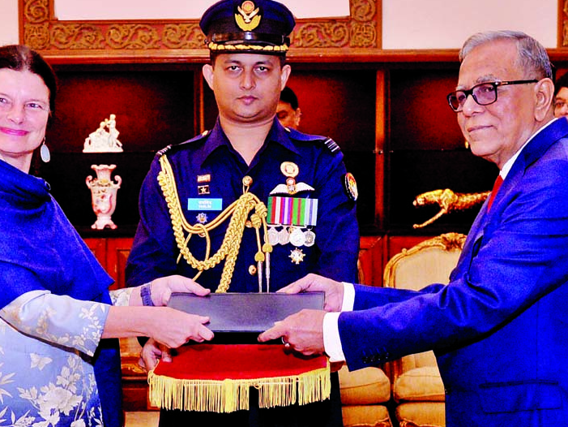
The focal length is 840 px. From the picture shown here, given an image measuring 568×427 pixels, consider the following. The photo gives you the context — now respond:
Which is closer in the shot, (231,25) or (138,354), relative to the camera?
(231,25)

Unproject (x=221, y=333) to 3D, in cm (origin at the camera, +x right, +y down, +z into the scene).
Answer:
(-14, 27, 188)

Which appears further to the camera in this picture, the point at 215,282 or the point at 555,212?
the point at 215,282

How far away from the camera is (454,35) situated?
497 cm

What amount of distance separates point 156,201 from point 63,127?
303 cm

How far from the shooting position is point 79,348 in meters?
1.79

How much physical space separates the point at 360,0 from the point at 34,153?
10.4ft

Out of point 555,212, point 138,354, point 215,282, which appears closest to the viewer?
point 555,212

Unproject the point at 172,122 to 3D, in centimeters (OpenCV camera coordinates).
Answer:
(-68, -55, 519)

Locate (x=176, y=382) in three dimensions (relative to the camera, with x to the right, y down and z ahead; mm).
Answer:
(-234, 367, 1829)

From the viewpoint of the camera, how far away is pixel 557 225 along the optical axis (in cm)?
166

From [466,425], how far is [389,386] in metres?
2.00

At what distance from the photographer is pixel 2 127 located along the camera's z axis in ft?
6.40

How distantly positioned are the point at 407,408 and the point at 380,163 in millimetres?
1678

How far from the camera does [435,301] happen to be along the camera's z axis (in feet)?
5.83

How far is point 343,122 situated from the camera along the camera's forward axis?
5.20 m

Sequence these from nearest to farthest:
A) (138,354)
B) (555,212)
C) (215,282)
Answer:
(555,212) → (215,282) → (138,354)

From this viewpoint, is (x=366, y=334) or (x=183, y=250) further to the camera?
(x=183, y=250)

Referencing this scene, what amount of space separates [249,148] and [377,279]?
2769 millimetres

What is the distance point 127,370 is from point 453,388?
307cm

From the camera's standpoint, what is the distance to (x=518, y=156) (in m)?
1.84

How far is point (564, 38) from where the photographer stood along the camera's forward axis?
16.1 ft

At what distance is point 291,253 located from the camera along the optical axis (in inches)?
89.7
